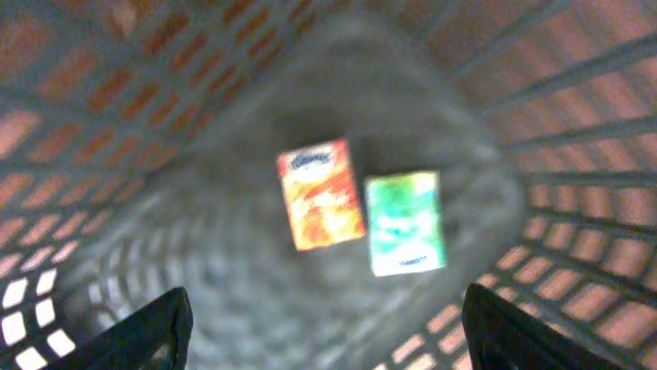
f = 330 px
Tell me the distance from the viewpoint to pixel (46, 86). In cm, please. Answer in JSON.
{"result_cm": 12.9}

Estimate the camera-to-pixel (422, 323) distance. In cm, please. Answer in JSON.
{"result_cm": 26.4}

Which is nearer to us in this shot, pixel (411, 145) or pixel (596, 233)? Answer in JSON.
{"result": "pixel (596, 233)"}

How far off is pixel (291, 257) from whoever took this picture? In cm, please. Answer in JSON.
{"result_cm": 27.2}

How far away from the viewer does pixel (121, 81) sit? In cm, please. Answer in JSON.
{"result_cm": 15.5}

